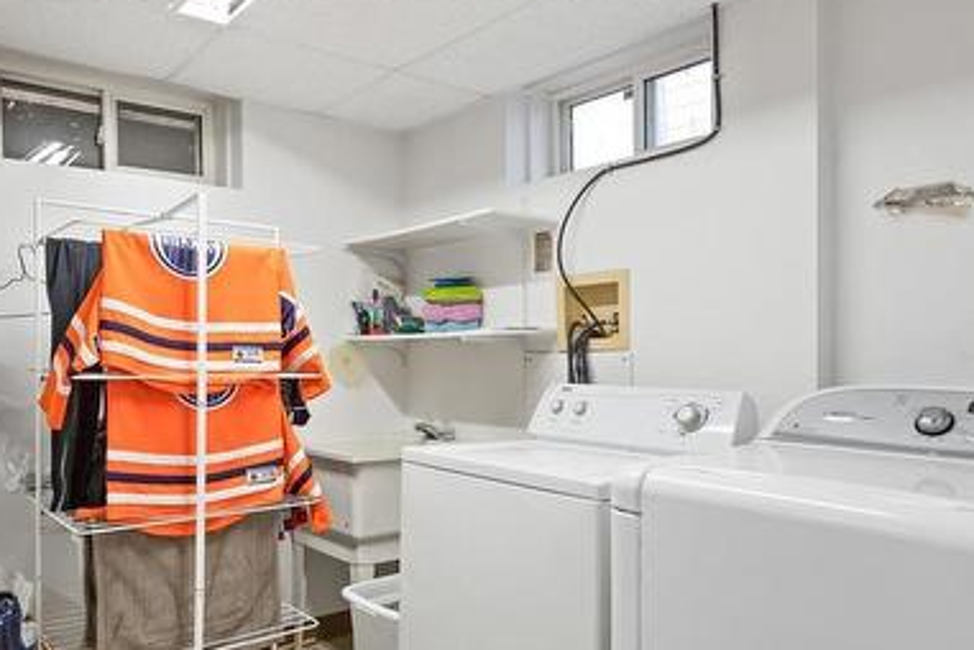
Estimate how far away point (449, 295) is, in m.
2.869
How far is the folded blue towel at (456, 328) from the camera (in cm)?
285.5
